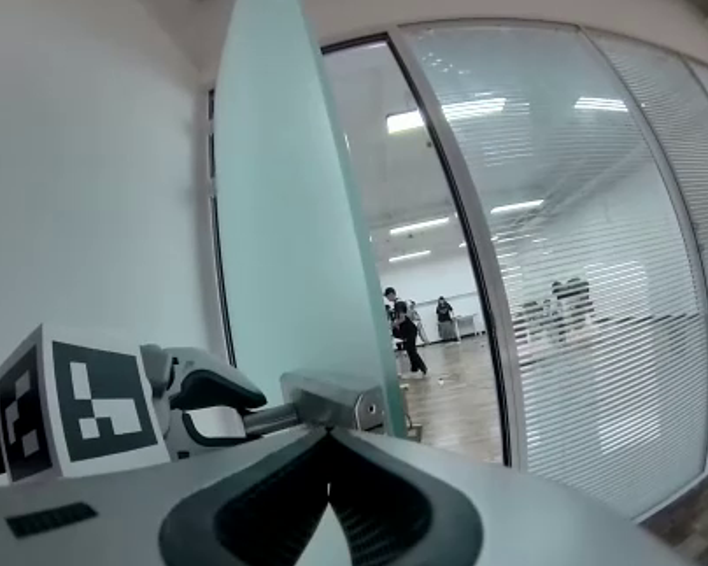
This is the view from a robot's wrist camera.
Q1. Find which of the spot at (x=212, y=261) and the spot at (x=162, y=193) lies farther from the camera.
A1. spot at (x=212, y=261)

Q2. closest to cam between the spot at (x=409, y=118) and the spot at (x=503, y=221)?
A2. spot at (x=503, y=221)

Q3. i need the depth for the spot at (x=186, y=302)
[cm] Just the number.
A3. 79.7

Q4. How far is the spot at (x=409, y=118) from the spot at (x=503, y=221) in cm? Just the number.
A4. 192.9

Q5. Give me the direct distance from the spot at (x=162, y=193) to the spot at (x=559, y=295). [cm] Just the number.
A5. 137.3

